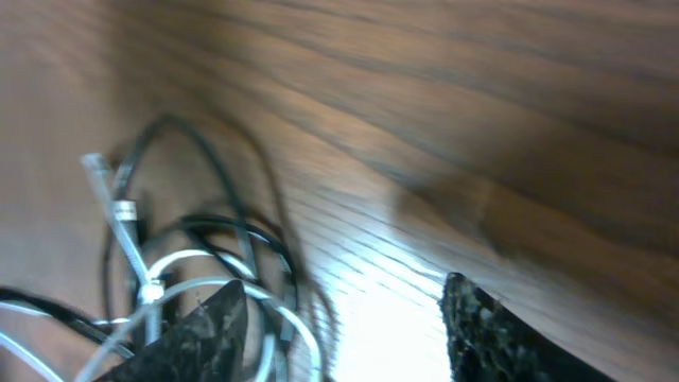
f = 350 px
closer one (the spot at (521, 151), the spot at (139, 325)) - The spot at (521, 151).
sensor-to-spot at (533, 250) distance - 4.2 in.
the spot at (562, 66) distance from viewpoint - 3.9 in.
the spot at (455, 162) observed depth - 4.6 in.
